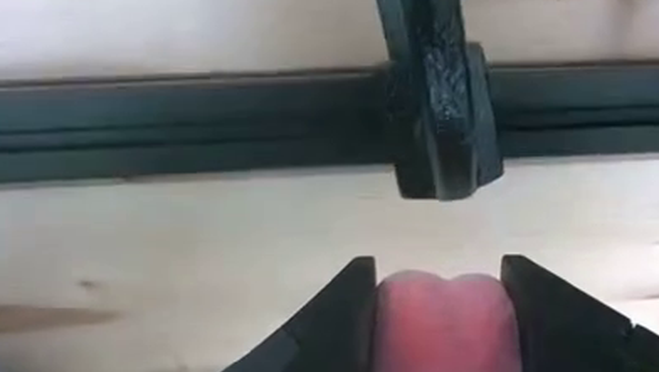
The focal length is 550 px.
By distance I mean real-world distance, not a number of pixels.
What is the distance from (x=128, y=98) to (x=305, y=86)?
0.036m

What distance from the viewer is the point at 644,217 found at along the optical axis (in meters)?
0.146

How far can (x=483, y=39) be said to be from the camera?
5.14 inches

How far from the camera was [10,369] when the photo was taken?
16.4 centimetres

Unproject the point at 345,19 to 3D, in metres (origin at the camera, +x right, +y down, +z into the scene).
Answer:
(0.004, -0.040, 0.130)

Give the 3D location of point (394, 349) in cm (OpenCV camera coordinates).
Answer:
(1.1, 2.7, 8.9)

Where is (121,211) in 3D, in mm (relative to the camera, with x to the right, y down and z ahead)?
(-53, 6, 147)

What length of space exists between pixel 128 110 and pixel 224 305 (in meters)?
0.063

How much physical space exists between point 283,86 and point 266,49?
0.065 feet

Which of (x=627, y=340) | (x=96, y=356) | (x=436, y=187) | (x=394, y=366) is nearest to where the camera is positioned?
(x=627, y=340)

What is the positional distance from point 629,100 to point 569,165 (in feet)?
0.096

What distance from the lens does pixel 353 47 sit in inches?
5.19

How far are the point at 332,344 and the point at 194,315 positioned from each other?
0.097 metres

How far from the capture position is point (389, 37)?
0.104 metres

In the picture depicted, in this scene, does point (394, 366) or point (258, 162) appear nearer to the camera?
point (394, 366)

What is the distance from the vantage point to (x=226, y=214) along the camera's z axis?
5.80 inches

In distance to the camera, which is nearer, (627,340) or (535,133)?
(627,340)

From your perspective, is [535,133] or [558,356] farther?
[535,133]

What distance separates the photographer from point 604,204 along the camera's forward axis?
145 millimetres

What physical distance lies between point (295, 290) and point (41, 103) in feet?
0.252

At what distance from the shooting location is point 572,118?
0.387 feet

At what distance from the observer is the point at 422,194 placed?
11.7 centimetres

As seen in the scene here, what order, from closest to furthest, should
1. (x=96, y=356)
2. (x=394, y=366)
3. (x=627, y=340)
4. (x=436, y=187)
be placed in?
(x=627, y=340) → (x=394, y=366) → (x=436, y=187) → (x=96, y=356)
